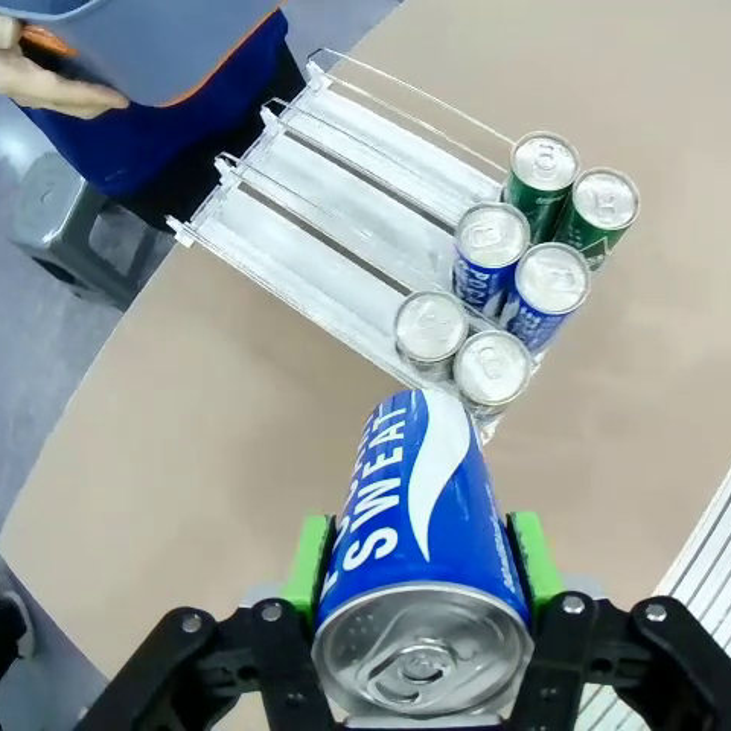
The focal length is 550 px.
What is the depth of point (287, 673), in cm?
8.5
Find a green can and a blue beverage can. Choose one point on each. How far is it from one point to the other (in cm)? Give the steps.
Green can: at (545, 166), depth ≈ 37.9 cm
Blue beverage can: at (424, 612), depth ≈ 10.0 cm
Gap across the image ≈ 21.6 cm
Depth gap = 37.9 - 10.0 = 27.9 cm
Distance = sqrt(gap across the image^2 + depth gap^2) = sqrt(21.6^2 + 27.9^2) = 35.3 cm
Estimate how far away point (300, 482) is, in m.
0.490
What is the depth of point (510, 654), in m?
0.102
